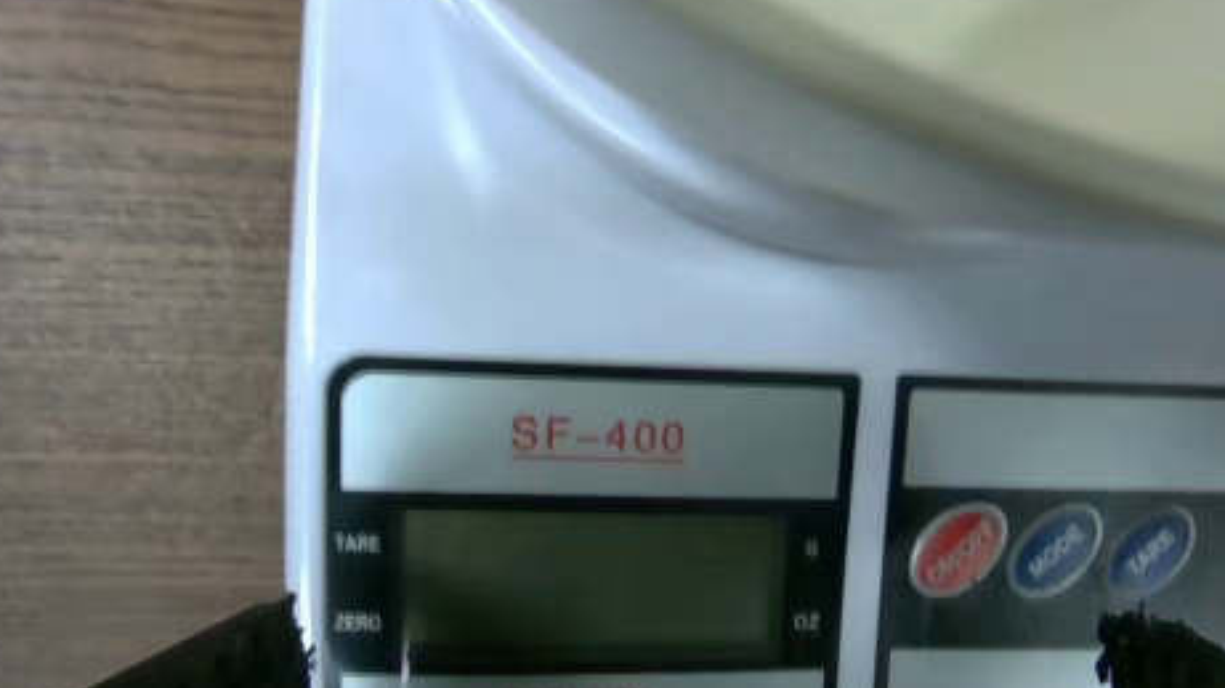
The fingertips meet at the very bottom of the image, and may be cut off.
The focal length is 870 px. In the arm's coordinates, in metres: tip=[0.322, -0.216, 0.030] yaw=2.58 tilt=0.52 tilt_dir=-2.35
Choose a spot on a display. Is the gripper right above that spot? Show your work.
Display: pixel (591, 580)
Going straight down, the gripper lands at: (700, 615)
Offset right in the picture ~ -0.015 m
Offset up in the picture ~ 0.005 m
Picture right, in the arm's axes = (cos(yaw), sin(yaw)) = (cos(2.58), sin(2.58)) = (-0.846, 0.533)
Picture up, in the arm's axes = (-sin(yaw), cos(yaw)) = (-0.533, -0.846)
Move = offset right * picture right + offset up * picture up = -0.015 * (-0.846, 0.533) + 0.005 * (-0.533, -0.846) = (0.010, -0.012) m
Target = tip + move = (0.322, -0.216) + (0.010, -0.012) = (0.332, -0.228) m
Length of the move = sqrt(0.010**2 + (-0.012)**2) = 0.016 m
Lined up (within 0.02 m)? 0.016 < 0.02, so yes
